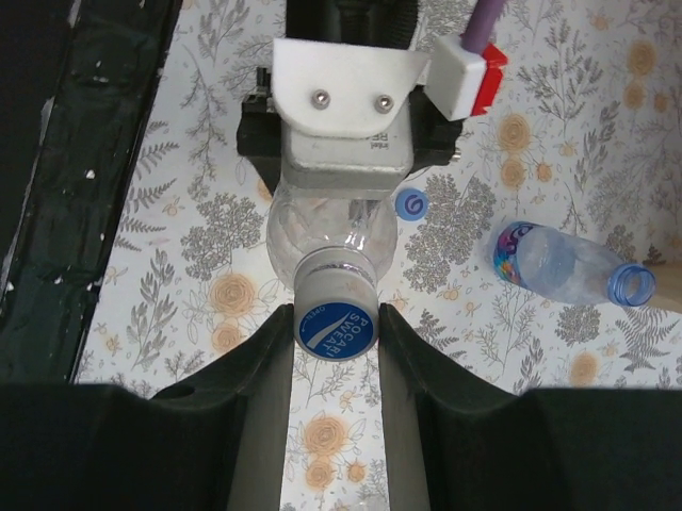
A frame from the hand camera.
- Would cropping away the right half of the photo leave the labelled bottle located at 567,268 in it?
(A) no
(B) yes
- A
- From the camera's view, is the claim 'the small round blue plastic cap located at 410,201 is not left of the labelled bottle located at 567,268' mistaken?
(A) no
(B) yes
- B
